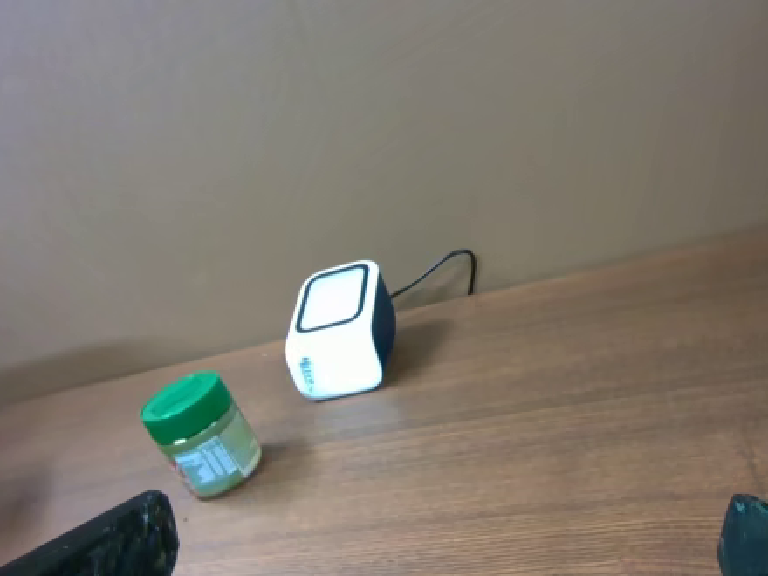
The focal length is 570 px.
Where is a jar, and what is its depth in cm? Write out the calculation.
Pixel: (196, 425)
Endpoints: (171, 383), (233, 488)
Size in pixels = sqrt((233 - 171)**2 + (488 - 383)**2) = 122 px
True size ~ 10.0 cm
Depth = focal length * true size / size in pixels = 570 * 10.0 / 122 = 46.7 cm
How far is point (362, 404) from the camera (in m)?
0.51
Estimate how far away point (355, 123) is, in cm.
58.3
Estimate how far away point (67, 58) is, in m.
0.59
